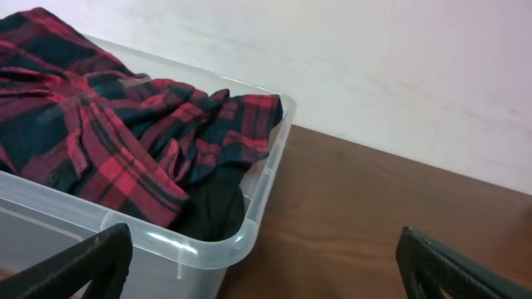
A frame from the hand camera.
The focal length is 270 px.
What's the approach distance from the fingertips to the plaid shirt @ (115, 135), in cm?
approx. 11.8 cm
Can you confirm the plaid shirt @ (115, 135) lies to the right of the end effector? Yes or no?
no
